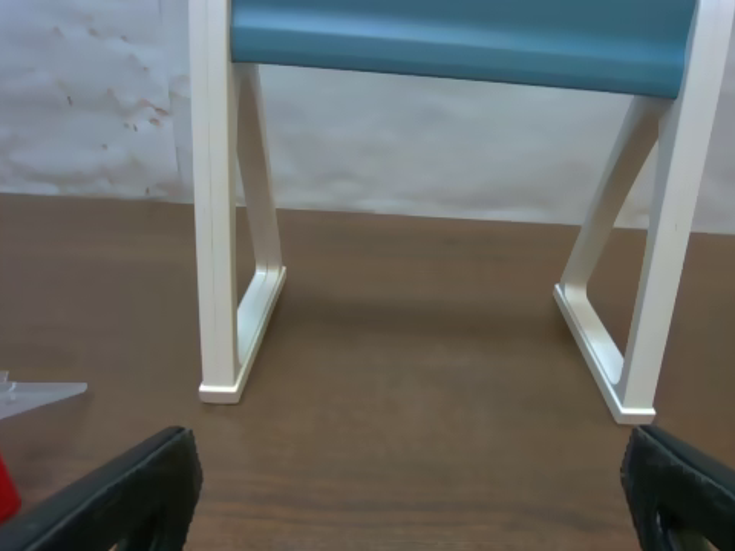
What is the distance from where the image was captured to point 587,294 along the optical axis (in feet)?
1.59

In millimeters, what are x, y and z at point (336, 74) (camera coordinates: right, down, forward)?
(-34, -226, 568)

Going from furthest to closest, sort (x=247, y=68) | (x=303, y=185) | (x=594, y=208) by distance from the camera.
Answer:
(x=303, y=185) > (x=594, y=208) > (x=247, y=68)

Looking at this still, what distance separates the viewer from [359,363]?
0.39 metres

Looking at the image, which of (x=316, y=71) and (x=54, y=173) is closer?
(x=316, y=71)

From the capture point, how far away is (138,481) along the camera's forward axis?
0.08 meters

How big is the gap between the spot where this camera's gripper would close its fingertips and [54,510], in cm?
5.7

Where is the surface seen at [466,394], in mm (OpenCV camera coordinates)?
(73, 87, 360)

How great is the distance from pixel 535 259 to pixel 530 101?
18.7cm

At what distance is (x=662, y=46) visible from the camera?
0.27m

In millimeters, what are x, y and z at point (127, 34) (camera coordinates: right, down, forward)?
(-253, -257, 556)

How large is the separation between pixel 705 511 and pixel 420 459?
253 mm

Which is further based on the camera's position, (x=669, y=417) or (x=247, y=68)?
(x=669, y=417)

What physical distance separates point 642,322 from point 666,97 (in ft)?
0.46

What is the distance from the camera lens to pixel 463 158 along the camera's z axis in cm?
60.6

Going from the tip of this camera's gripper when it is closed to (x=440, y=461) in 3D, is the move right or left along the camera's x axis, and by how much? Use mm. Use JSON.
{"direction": "right", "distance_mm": 37}

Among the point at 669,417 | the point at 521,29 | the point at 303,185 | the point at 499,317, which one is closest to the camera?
the point at 521,29

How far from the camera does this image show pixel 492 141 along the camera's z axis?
1.951 ft

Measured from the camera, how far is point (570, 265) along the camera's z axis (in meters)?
0.44

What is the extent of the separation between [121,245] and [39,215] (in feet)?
0.44

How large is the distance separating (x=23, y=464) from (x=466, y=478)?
255 mm

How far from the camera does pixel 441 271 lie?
1.690ft

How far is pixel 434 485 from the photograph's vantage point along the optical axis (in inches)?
11.46

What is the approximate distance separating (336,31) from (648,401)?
0.31 meters

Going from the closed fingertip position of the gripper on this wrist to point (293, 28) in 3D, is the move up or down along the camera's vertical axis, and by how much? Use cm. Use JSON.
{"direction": "up", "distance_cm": 16.9}

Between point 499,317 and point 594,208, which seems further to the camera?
point 499,317

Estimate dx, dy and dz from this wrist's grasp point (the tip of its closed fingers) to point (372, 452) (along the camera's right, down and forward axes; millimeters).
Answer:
(-5, 75, 216)
